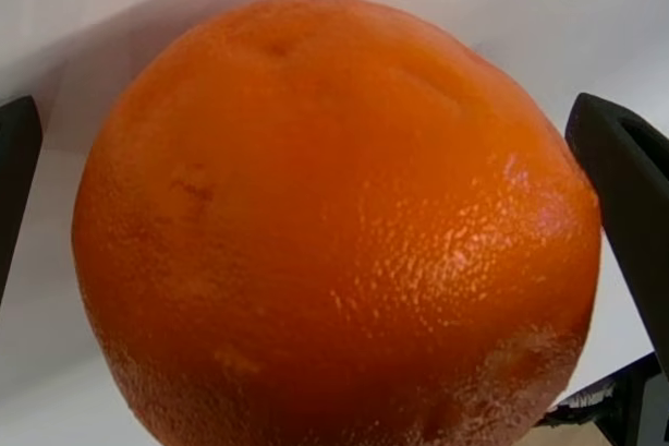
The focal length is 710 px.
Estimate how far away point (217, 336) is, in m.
0.079
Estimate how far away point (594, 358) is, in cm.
24.8
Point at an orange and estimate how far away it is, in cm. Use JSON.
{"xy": [333, 233], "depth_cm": 7.8}
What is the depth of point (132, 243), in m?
0.085
